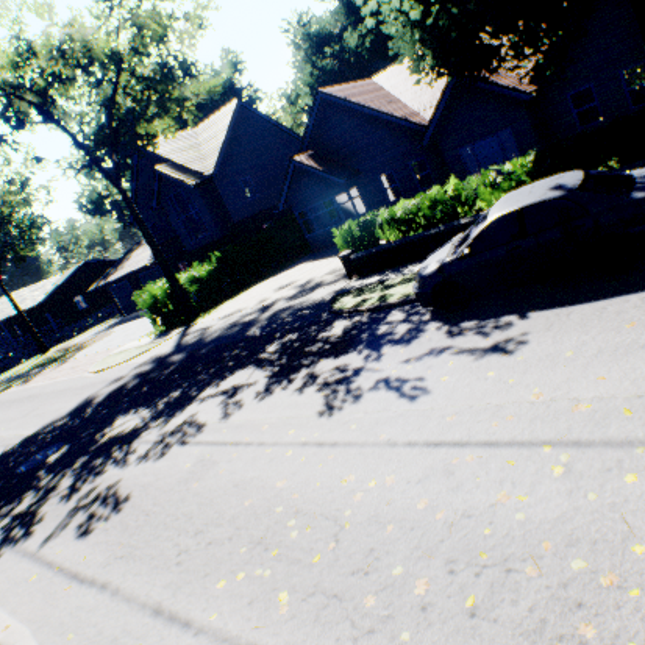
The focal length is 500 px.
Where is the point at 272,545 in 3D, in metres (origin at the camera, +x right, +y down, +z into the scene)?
(-0.51, 2.42, 5.80)

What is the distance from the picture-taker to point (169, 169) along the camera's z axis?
33253 millimetres

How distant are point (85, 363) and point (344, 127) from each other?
1868 cm

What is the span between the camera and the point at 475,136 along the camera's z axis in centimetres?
2073

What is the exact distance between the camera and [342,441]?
716 cm

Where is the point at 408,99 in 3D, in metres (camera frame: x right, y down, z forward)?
(4.55, -11.82, 25.06)

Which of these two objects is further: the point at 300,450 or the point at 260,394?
the point at 260,394

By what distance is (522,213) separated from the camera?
8309mm

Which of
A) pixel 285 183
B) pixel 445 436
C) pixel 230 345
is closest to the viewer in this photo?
pixel 445 436

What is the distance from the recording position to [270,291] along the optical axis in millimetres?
23038

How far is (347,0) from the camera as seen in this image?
58401 mm

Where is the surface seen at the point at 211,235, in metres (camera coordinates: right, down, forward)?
(-7.31, -6.04, 34.08)

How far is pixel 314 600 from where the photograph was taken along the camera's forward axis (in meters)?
4.75

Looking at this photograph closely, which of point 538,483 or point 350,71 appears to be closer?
point 538,483

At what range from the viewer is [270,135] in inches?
1474

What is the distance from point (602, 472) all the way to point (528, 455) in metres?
0.77

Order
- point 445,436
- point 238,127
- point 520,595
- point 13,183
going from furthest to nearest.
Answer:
point 13,183
point 238,127
point 445,436
point 520,595

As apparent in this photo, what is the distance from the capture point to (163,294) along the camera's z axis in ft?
84.9

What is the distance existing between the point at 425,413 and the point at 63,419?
14514 millimetres

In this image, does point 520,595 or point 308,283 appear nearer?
point 520,595

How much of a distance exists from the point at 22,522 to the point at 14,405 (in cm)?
1772

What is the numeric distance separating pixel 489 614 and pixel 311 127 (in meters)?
25.9

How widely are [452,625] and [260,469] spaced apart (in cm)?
421
